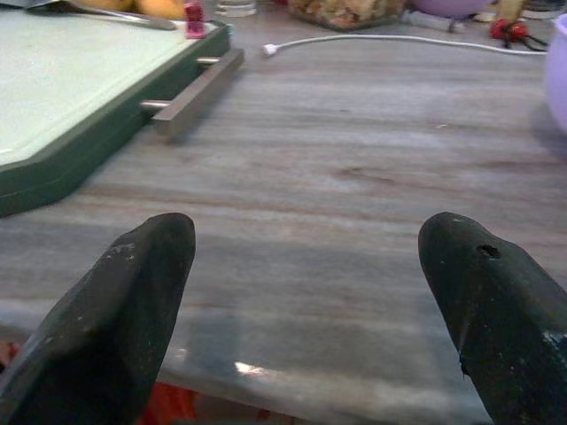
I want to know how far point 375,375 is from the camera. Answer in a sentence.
Measured from the camera, point 375,375 is 4.4 inches away.
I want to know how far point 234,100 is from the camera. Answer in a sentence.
Measured from the camera, point 234,100 is 10.4 inches away.
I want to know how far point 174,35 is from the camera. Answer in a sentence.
Measured from the camera, point 174,35 is 12.6 inches away.
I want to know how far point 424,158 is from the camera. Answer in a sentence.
Measured from the camera, point 424,158 is 8.2 inches away.
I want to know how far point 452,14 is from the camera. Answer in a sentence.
Measured from the camera, point 452,14 is 18.7 inches away.
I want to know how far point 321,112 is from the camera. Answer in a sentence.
Measured from the camera, point 321,112 is 9.8 inches away.
